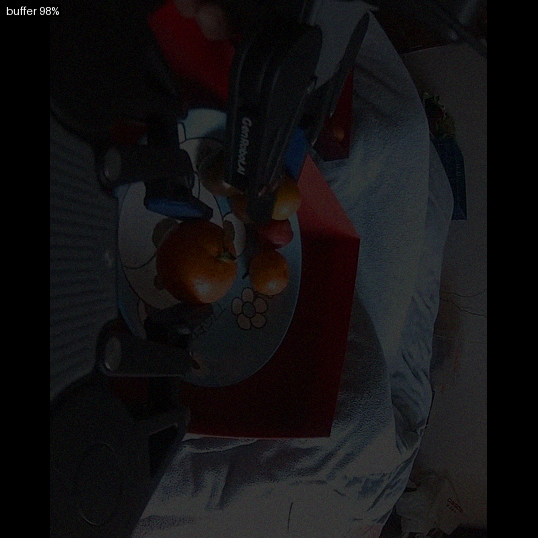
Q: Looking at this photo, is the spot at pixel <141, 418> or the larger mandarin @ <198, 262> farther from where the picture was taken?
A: the larger mandarin @ <198, 262>
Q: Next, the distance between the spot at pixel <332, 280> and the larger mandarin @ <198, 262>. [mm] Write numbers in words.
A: two hundred sixty millimetres
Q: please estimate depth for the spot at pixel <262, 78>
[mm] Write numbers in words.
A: one hundred one millimetres
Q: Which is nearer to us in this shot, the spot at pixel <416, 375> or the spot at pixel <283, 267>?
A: the spot at pixel <283, 267>
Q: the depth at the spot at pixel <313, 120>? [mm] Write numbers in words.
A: one hundred ninety-eight millimetres
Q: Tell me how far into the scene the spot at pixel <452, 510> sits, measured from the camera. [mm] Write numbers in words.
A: one thousand four hundred six millimetres
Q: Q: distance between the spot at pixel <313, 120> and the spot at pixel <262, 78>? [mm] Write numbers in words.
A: one hundred seven millimetres
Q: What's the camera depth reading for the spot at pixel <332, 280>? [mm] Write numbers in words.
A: three hundred sixty-three millimetres
